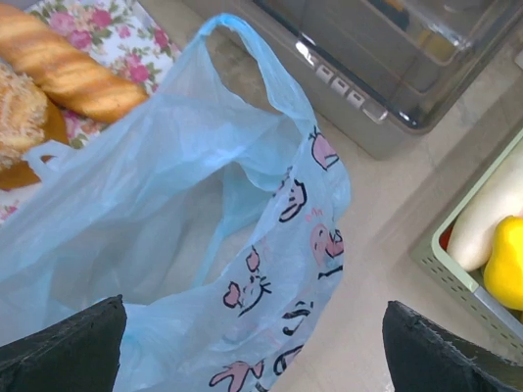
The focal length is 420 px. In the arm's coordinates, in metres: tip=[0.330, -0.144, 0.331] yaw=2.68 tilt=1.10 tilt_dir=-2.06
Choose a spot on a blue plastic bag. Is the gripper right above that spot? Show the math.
Blue plastic bag: at (211, 171)
Spot straight below the gripper: (252, 329)
Error right in the image ≈ -0.036 m
Error up in the image ≈ 0.124 m
Image right, in the arm's axes = (cos(yaw), sin(yaw)) = (cos(2.68), sin(2.68)) = (-0.895, 0.445)
Image up, in the arm's axes = (-sin(yaw), cos(yaw)) = (-0.445, -0.895)
Move = error right · image right + error up · image up = -0.036 · (-0.895, 0.445) + 0.124 · (-0.445, -0.895) = (-0.023, -0.127) m
Goal = tip + move = (0.330, -0.144) + (-0.023, -0.127) = (0.307, -0.271) m
Length of the move = √((-0.023)² + (-0.127)²) = 0.129 m
Lined up (within 0.02 m)? 0.129 ≥ 0.02, so no
